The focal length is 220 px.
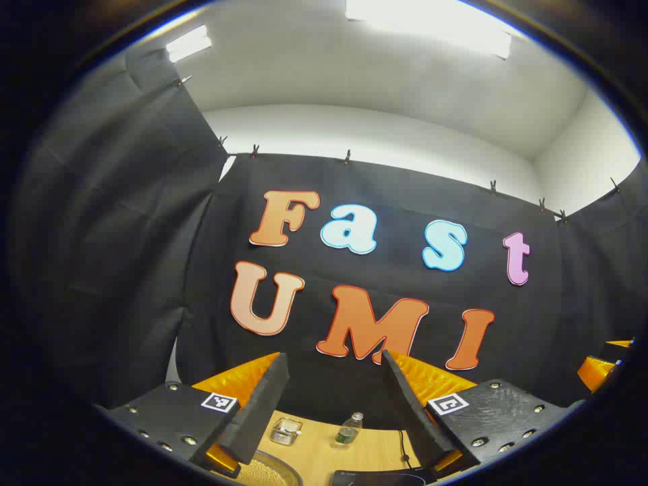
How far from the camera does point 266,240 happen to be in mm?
893

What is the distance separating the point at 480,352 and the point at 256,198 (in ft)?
3.996

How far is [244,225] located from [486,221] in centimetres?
105.7

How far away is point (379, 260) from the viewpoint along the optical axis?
0.794m

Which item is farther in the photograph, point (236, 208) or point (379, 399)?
point (236, 208)

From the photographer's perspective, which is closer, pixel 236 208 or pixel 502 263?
pixel 502 263

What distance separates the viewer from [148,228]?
2.084 feet

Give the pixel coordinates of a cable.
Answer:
(404, 455)

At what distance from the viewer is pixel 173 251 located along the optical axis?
77.9 centimetres

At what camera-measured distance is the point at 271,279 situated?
2.653 ft

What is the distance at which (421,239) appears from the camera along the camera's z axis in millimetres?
784

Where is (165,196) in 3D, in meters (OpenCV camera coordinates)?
(-0.671, -0.225, 0.709)

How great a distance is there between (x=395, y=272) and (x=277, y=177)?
2.575ft

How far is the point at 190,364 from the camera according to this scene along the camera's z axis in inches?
27.03

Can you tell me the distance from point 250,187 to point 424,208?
84.4 cm

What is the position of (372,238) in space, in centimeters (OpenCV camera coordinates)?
(19.4, -2.0, 84.1)

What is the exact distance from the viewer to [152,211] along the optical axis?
64.7 cm
